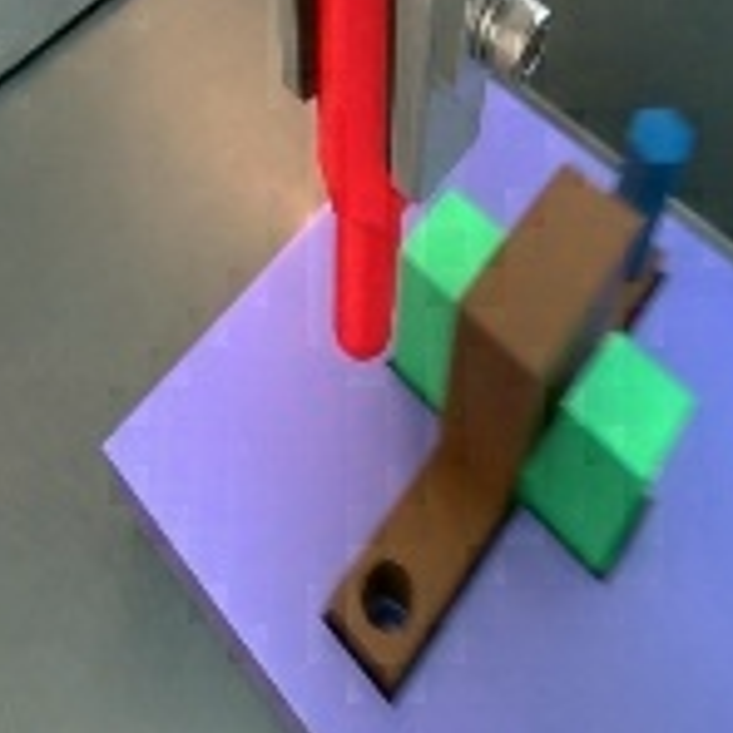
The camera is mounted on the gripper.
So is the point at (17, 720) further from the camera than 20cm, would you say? Yes
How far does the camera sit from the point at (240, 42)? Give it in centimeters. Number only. 47.1
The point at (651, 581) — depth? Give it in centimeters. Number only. 28.5
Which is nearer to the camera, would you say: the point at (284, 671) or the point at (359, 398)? point at (284, 671)
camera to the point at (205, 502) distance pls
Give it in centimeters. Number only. 29.4
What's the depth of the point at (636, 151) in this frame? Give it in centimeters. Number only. 28.4
